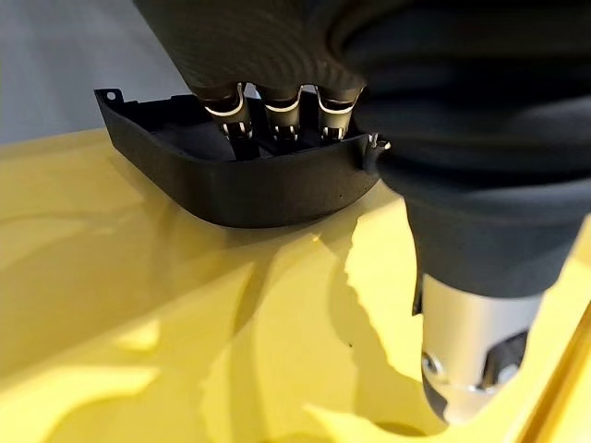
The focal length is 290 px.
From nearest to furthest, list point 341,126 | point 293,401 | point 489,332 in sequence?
point 489,332
point 293,401
point 341,126

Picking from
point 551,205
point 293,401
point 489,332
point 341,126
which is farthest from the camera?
point 341,126

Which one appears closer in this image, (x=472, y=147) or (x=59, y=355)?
(x=472, y=147)

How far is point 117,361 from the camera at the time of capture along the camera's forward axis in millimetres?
128

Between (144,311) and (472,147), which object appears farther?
(144,311)

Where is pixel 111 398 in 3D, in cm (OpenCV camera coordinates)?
(-7.7, 6.4, 11.6)

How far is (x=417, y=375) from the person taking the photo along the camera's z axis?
0.127 meters

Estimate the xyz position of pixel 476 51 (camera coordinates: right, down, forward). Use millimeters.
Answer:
(26, -28, 43)

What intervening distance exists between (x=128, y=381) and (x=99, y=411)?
0.52 inches

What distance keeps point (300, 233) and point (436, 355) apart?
0.116m

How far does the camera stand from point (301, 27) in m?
0.067

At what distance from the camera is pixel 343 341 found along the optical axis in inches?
5.37

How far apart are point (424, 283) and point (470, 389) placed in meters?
0.031

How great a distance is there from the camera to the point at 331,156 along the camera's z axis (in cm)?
15.5

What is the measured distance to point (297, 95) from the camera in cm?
15.2

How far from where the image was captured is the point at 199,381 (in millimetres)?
123

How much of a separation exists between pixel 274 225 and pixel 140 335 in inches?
3.34

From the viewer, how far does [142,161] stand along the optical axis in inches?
6.85

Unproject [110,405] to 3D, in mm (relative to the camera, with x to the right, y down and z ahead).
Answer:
(-75, 66, 114)

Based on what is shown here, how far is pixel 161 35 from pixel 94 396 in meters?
0.133

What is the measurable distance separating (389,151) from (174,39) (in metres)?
0.066

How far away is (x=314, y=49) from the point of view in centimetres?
7.2
